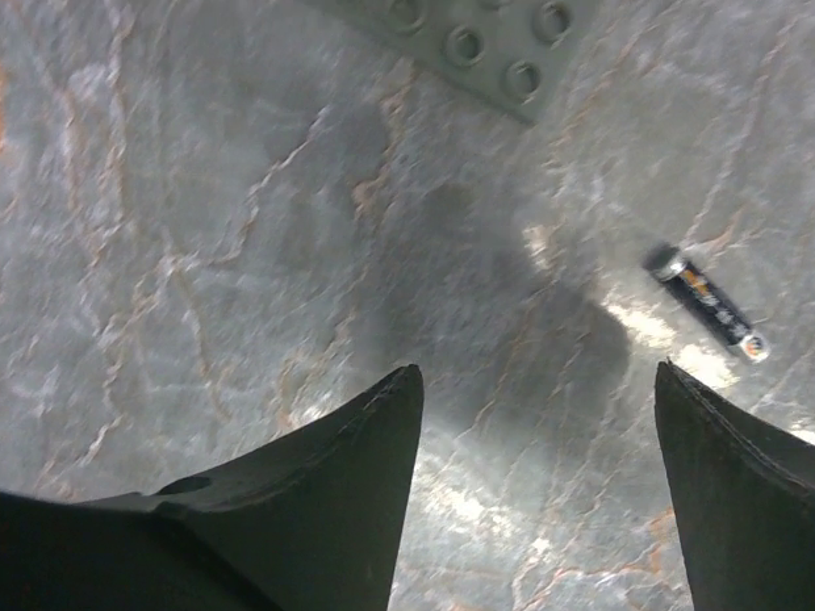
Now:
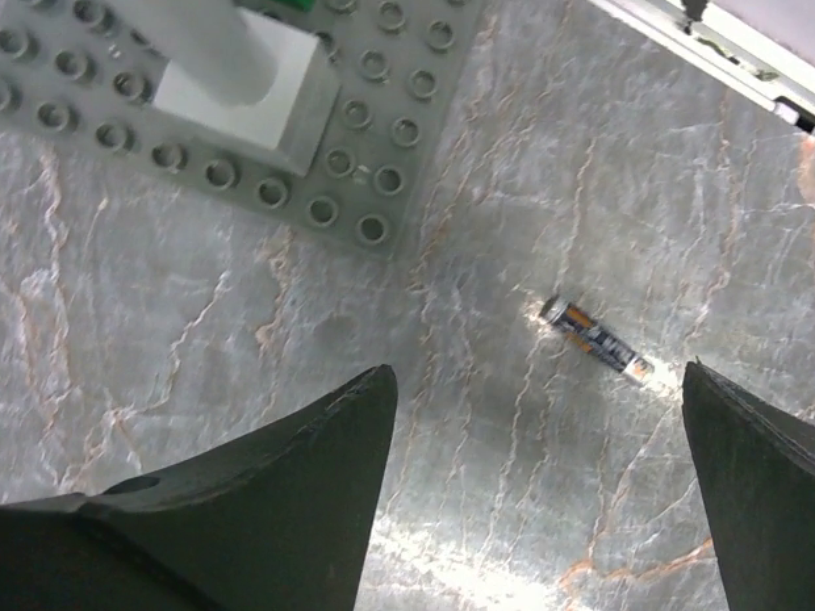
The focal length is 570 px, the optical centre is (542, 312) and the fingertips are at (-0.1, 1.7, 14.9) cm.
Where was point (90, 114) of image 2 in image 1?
out of view
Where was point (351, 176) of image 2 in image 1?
[509, 6]
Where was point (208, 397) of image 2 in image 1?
[287, 258]
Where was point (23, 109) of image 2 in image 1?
out of view
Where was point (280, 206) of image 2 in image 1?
[414, 30]
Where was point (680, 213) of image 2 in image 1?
out of view
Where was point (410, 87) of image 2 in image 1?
out of view
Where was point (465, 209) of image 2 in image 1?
[627, 79]
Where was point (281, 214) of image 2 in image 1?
[412, 42]
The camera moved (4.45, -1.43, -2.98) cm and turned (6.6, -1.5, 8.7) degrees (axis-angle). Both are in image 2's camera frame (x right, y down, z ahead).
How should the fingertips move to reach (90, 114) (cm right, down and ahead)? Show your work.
In image 1: out of view, so can't triangulate
Estimated depth ≈ 16.8 cm
Right of the camera ≈ -13.5 cm
Down from the camera ≈ -5.9 cm
Offset = (right, down, depth) − fingertips = (-13.5, -5.9, 16.8) − (-0.1, 1.7, 14.9) = (-13.4, -7.6, 1.9) cm
Between the fingers? no
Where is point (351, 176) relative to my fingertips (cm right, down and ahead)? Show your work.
In image 1: (509, 6)
Lens distortion: small
Without the rotation = (509, 6) rotated by (-6.6, 1.5, -8.7) degrees = (487, 93)
Disparity in x = 487 − 351 = 136 px
Pixels from centre = 487 − 542 = -55 px
Depth = (focal length × move right − pixels from centre × move ahead) ÷ disparity = (570 × 4.45 − (-55) × (-2.98)) ÷ 136 = (2536.5 − 163.9) ÷ 136 = 2372.6 ÷ 136 = 17.4 cm
Right of the camera = (x − centre x) × depth ÷ focal length = (351 − 542) × 17.4 ÷ 570 = -5.8 cm
Down from the camera = (y − centre y) × depth ÷ focal length = (176 − 312) × 17.4 ÷ 570 = -4.2 cm
Offset = (right, down, depth) − fingertips = (-5.8, -4.2, 17.4) − (-0.1, 1.7, 14.9) = (-5.7, -5.9, 2.5) cm
Between the fingers? no
